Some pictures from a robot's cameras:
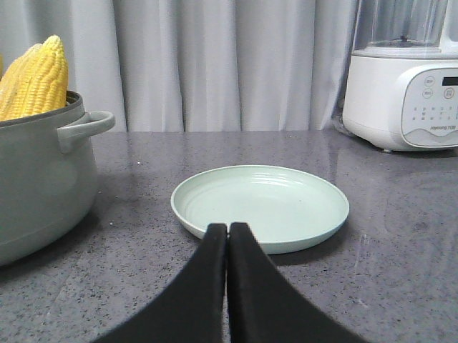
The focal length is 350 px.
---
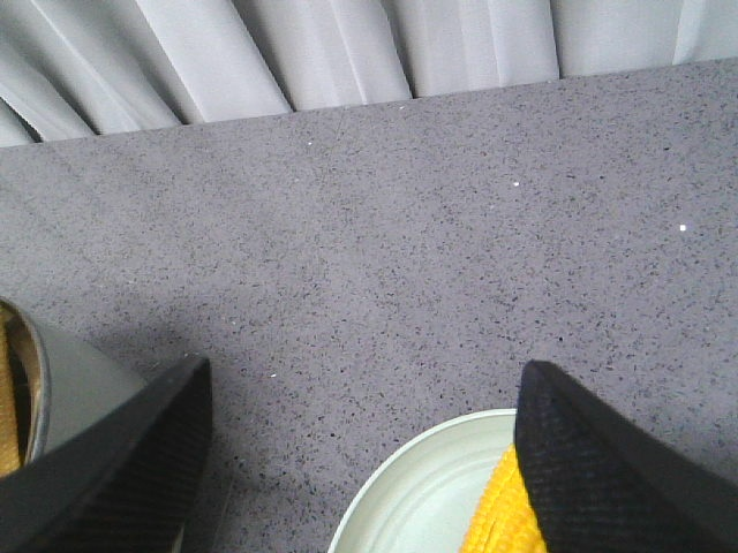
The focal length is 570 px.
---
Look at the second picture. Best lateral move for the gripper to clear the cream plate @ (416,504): left.
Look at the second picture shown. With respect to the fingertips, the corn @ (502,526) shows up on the right side of the frame.
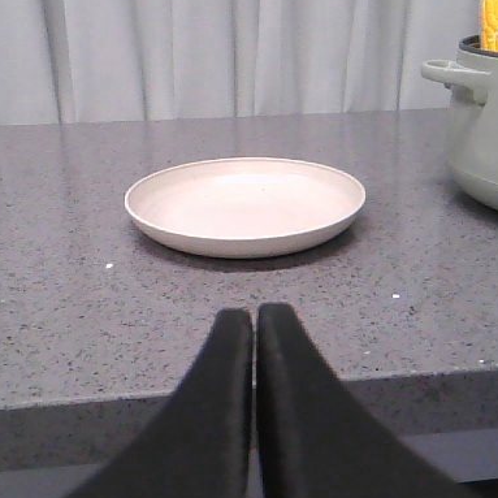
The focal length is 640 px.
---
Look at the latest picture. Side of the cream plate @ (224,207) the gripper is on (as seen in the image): right
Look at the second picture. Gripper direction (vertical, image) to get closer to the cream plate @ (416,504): down.
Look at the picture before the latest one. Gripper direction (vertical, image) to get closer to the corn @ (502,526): down.
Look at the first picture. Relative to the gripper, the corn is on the left.
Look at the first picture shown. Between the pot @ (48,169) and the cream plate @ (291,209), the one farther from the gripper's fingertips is the cream plate.
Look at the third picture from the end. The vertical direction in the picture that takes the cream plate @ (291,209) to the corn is up.
